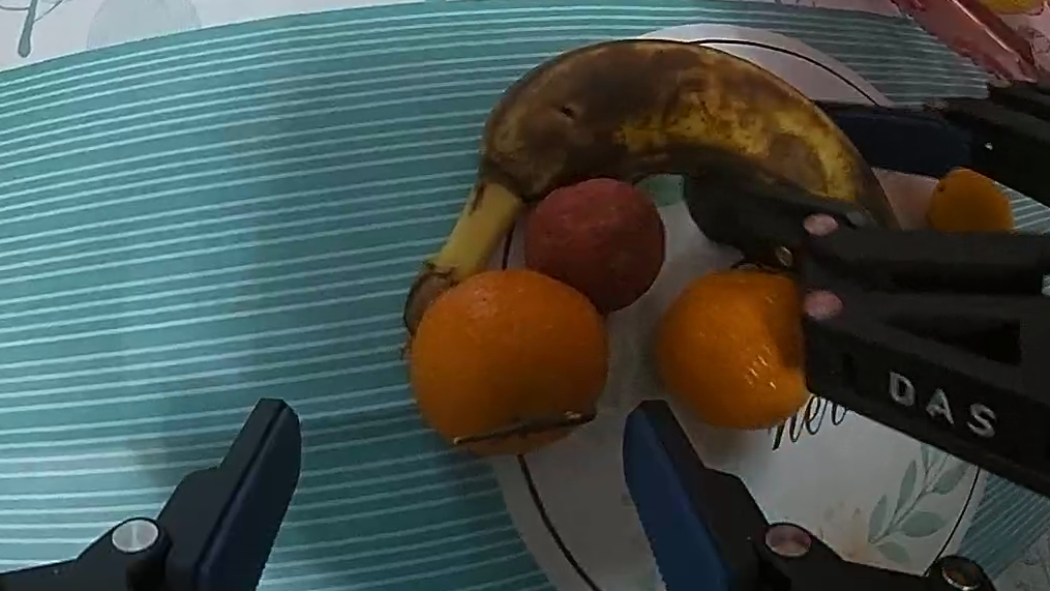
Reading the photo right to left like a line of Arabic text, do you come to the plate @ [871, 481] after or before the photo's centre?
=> before
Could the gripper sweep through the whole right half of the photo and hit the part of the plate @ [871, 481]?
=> yes
